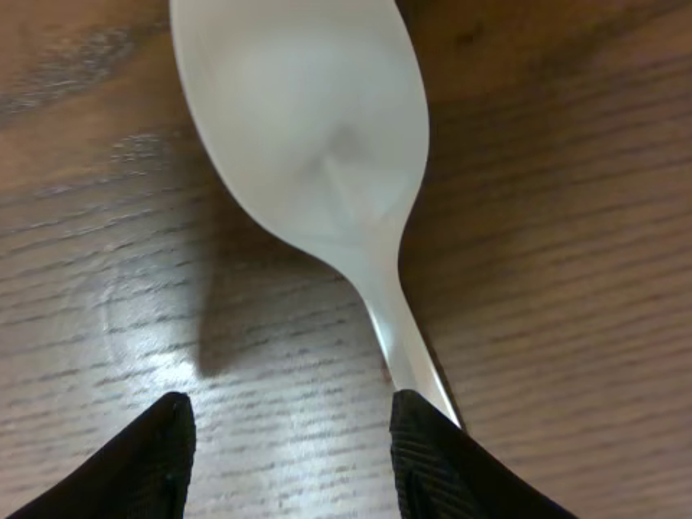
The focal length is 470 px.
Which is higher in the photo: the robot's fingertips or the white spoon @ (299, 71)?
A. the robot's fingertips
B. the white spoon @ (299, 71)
B
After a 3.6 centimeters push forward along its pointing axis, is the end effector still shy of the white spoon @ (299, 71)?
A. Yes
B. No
B
